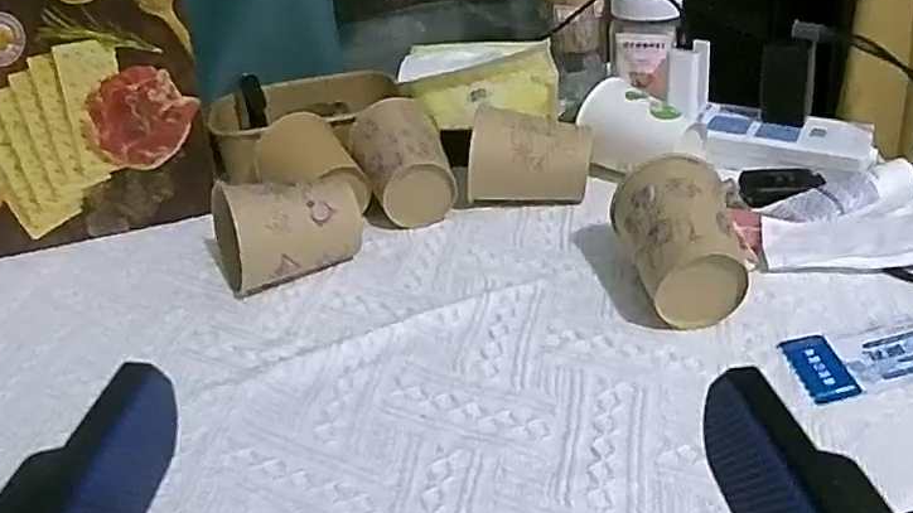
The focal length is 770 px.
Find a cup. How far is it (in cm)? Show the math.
Location: (672, 222)
Opposite edges: (634, 266), (728, 219)
Span in the image = √((728 − 634)² + (266 − 219)²) = 105 px
Real span ≈ 5.9 cm
Depth = focal length × real span / span in the image = 770 × 5.9 / 105 = 43.3 cm
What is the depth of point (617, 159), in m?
0.559
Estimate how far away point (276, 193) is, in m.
0.486
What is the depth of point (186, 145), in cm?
58.1
